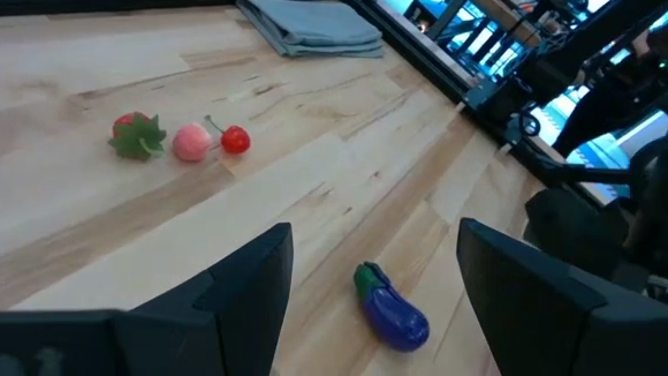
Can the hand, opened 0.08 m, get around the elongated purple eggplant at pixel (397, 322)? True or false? True
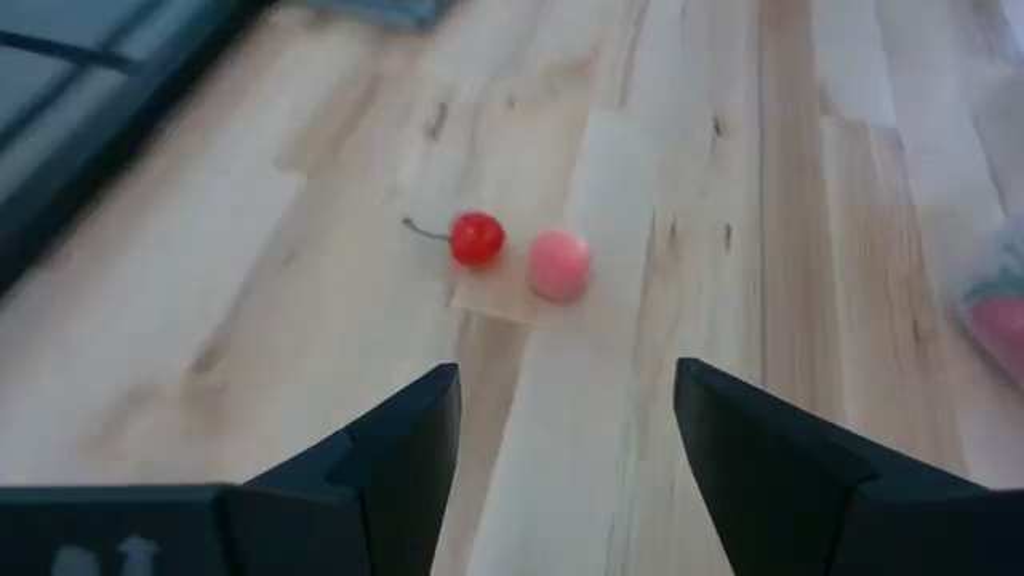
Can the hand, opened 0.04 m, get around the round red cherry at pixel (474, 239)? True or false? True
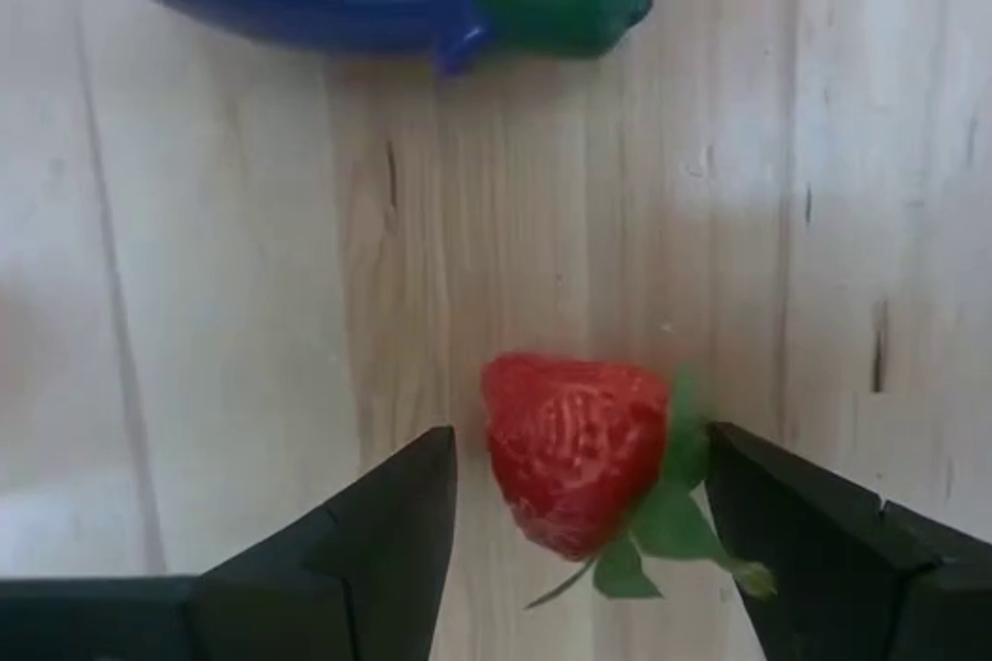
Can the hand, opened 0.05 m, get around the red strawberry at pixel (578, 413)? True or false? True
